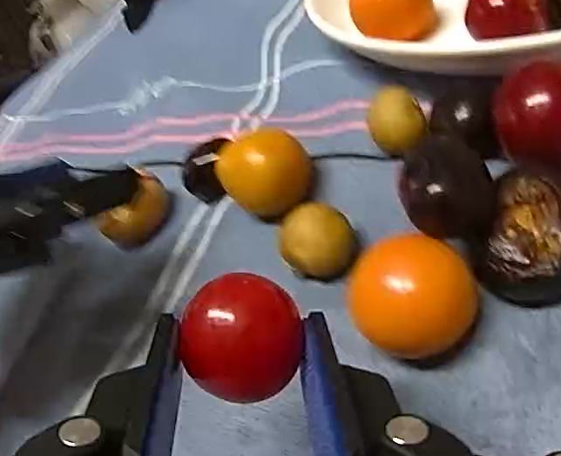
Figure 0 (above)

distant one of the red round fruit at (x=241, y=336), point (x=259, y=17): point (x=259, y=17)
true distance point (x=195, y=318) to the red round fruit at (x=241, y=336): 12 millimeters
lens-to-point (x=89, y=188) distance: 204 millimeters
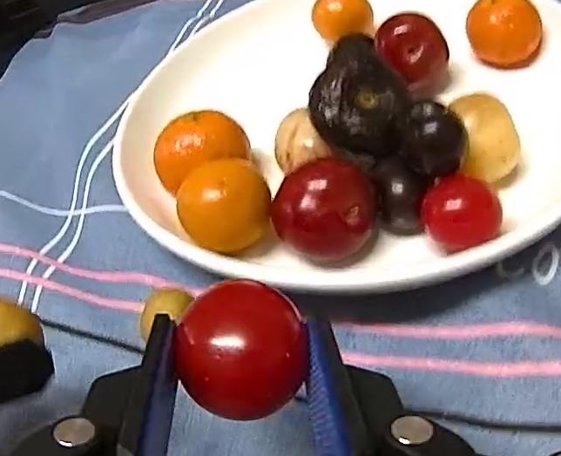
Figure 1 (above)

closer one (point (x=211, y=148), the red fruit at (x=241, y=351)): the red fruit at (x=241, y=351)
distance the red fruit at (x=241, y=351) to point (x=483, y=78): 226 millimeters
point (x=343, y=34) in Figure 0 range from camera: 243 millimeters
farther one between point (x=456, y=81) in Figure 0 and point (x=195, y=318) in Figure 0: point (x=456, y=81) in Figure 0
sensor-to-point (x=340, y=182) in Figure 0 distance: 231 millimeters
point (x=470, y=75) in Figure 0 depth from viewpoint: 218 millimeters
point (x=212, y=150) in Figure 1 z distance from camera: 229 millimeters
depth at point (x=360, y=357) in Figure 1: 185 millimeters
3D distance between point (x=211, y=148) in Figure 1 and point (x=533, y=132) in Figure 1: 150 millimeters
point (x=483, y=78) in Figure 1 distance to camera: 267 millimeters
